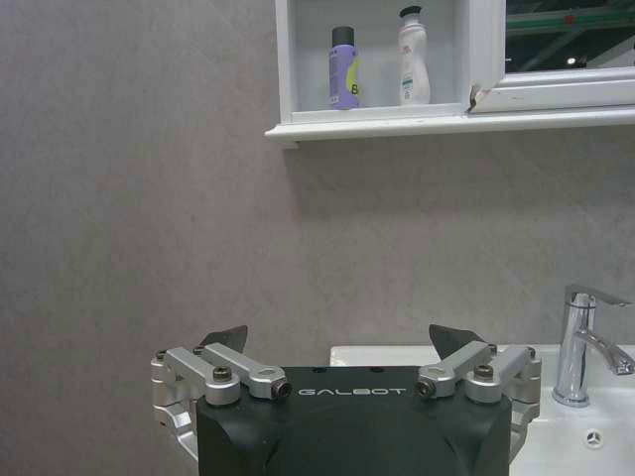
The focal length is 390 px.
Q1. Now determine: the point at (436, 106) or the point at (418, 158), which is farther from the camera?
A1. The point at (418, 158)

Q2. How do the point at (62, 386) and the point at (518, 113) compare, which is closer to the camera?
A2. The point at (518, 113)

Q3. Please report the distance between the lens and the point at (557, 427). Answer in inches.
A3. ~22.3 inches

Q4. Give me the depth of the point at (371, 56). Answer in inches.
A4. ~25.8 inches

